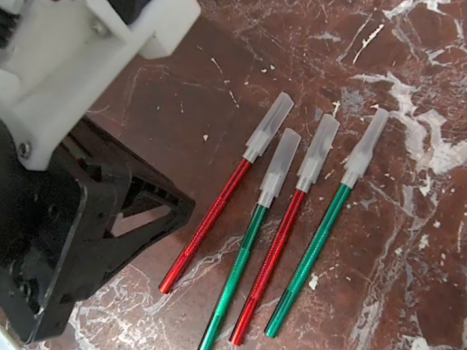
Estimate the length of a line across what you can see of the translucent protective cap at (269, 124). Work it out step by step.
True size: about 4.7 cm
Opposite edges: (246, 160), (288, 96)
Apparent size = sqrt((288 - 246)^2 + (160 - 96)^2) = 77 px
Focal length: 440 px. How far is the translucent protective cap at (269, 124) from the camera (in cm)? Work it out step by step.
Distance = focal length * true size / apparent size = 440 * 4.7 / 77 = 26.9 cm
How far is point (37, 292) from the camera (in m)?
0.17
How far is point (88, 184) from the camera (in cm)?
15.7
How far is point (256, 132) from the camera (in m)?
0.29
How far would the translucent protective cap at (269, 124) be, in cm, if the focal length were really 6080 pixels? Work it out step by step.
Distance = focal length * true size / apparent size = 6080 * 4.7 / 77 = 371.1 cm
